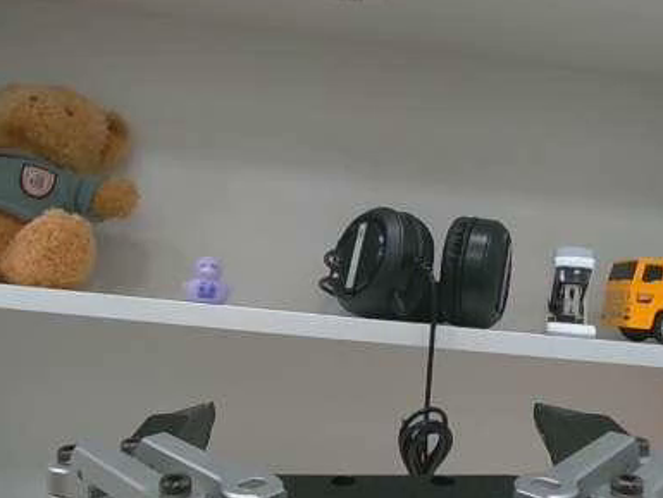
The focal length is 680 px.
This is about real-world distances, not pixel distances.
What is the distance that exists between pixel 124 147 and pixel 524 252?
0.475 meters

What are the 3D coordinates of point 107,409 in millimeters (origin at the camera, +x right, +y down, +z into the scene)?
(-250, 179, 754)

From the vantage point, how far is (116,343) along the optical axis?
0.759 meters

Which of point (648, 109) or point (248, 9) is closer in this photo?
point (248, 9)

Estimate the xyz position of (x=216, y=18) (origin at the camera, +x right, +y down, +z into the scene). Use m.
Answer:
(-0.131, -0.263, 0.774)

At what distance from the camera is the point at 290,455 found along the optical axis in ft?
2.499

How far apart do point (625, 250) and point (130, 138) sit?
1.954 ft

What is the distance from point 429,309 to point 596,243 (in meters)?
0.338

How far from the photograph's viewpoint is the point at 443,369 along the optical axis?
2.556ft

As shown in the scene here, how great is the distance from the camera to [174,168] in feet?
2.558

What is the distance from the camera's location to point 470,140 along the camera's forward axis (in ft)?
2.640

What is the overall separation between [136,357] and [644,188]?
0.633 metres

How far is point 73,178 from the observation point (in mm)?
677

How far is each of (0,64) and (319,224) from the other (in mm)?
406

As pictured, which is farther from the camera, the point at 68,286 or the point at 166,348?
the point at 166,348

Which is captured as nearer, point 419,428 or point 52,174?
point 419,428

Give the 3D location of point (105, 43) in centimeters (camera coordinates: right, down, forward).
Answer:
(-25.9, -23.6, 78.4)

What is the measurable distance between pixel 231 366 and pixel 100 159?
26.8 centimetres

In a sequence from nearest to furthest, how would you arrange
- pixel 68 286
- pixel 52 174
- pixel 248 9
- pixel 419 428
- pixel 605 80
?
pixel 419 428
pixel 68 286
pixel 52 174
pixel 248 9
pixel 605 80

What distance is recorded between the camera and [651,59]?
2.532ft

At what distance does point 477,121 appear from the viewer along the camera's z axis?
2.647 ft

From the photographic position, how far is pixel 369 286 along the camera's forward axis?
0.569 m

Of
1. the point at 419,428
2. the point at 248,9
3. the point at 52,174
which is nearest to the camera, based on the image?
the point at 419,428
